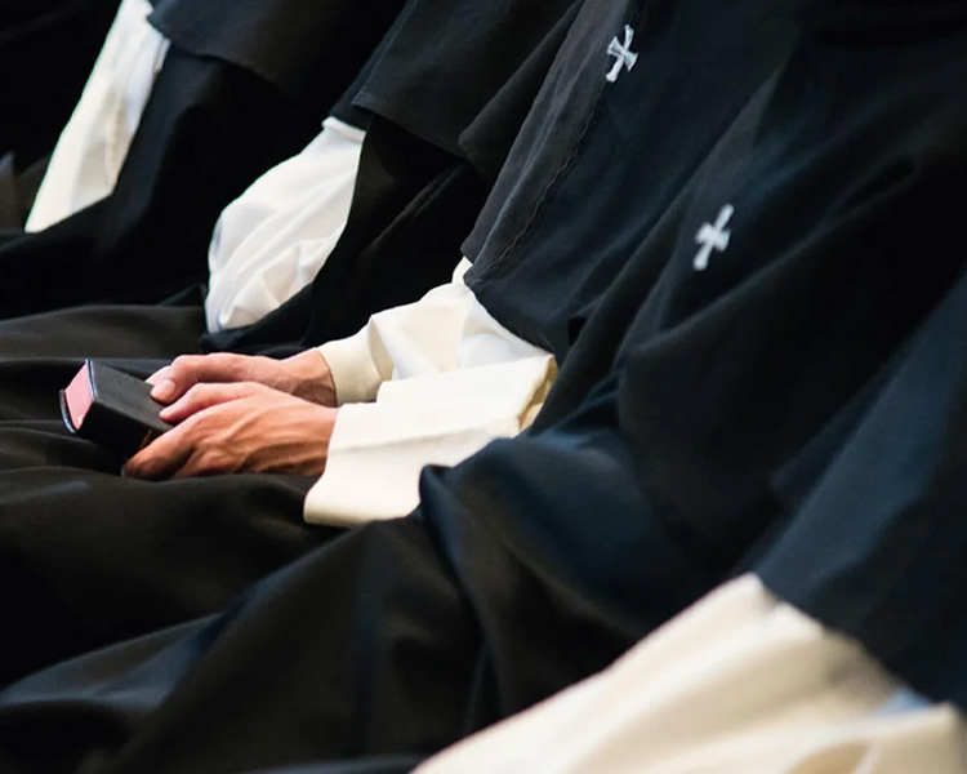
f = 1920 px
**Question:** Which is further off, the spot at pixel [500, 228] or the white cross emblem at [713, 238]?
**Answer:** the spot at pixel [500, 228]

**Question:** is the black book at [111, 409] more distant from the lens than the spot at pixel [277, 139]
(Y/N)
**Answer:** N

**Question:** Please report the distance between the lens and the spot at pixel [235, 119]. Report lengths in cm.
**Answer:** 209.1 centimetres

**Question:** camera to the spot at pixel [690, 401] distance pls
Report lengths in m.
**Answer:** 1.328 metres

